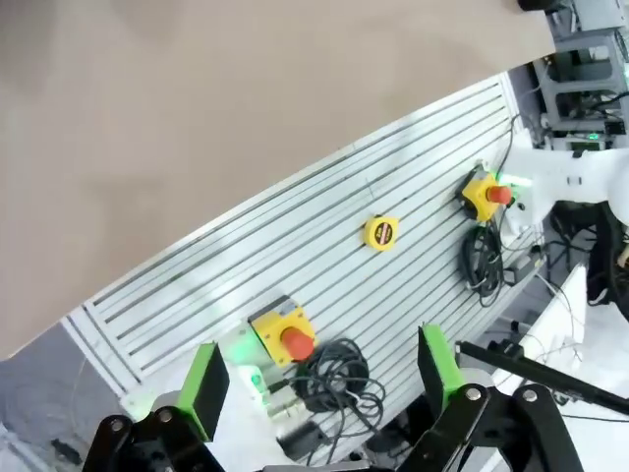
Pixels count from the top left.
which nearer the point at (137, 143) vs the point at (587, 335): point at (137, 143)
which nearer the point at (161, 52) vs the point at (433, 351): point at (433, 351)
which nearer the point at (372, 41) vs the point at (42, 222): point at (42, 222)
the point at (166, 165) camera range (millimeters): 344
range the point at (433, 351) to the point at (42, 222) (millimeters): 371
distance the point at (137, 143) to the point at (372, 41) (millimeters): 326
